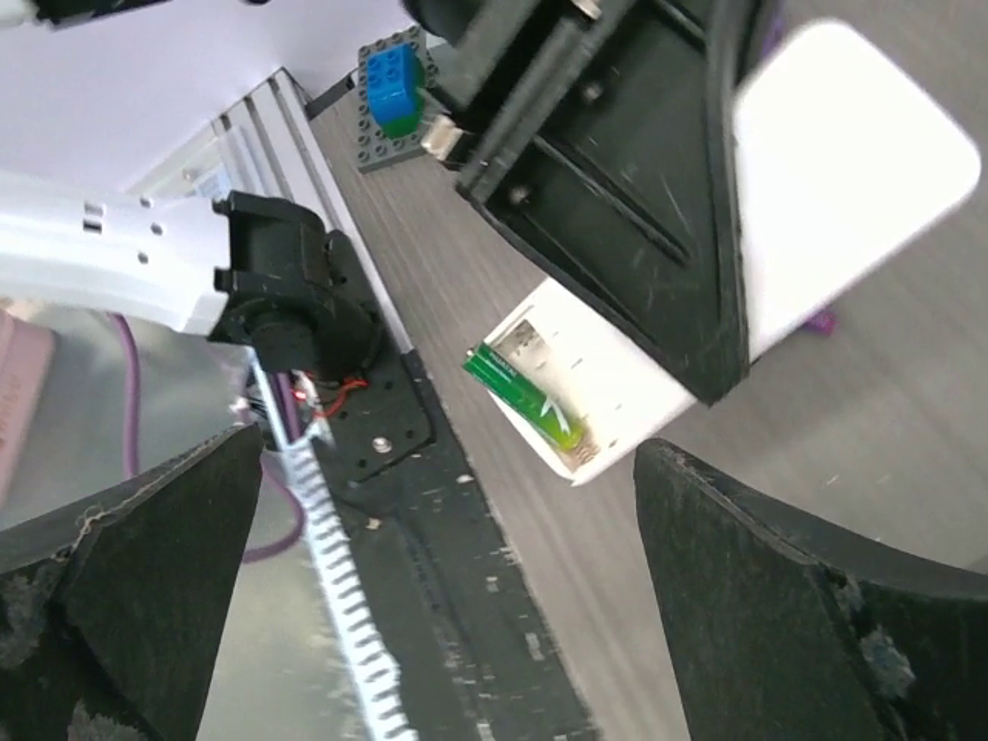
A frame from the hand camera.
For alignment with the green battery at (561, 428), is a left correction of the hand required? no
What's the distance to the green battery at (561, 428) from the camera position in cm? Roughly is fine. 20 cm
